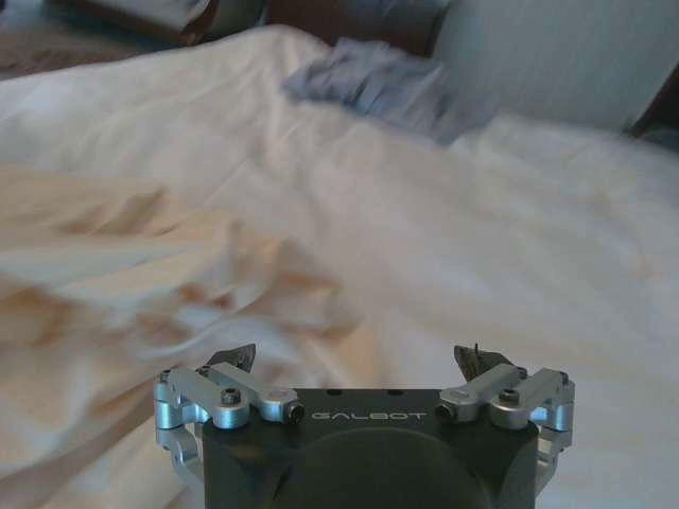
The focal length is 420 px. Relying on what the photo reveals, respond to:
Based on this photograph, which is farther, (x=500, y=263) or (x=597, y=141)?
(x=597, y=141)

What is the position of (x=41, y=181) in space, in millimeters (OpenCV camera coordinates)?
(-324, -85, 457)

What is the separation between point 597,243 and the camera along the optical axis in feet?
2.173

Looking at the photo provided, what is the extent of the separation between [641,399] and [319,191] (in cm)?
44.1

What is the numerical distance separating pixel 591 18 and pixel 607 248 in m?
2.872

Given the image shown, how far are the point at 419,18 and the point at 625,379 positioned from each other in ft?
8.719

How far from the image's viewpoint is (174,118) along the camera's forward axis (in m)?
0.643

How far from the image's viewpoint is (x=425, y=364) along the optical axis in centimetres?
38.1

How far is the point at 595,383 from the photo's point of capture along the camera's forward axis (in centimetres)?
40.6

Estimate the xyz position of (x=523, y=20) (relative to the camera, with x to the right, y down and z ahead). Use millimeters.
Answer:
(1293, -1627, 2808)

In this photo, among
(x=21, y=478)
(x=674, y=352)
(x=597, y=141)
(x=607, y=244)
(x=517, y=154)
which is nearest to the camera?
(x=21, y=478)

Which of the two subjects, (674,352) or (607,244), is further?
(607,244)

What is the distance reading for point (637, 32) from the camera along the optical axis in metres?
2.685

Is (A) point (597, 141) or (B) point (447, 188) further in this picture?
(A) point (597, 141)

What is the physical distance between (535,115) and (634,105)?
0.655m

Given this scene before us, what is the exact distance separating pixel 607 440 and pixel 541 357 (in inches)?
3.58

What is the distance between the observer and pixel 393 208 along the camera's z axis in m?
0.603

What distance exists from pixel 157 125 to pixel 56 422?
1.611 ft

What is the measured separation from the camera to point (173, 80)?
2.614 feet

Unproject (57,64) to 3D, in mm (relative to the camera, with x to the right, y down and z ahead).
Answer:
(-1578, -1111, 2349)

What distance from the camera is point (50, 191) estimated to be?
445mm

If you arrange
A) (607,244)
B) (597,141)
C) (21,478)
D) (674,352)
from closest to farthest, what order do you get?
(21,478) < (674,352) < (607,244) < (597,141)

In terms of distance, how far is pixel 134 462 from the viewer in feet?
0.756
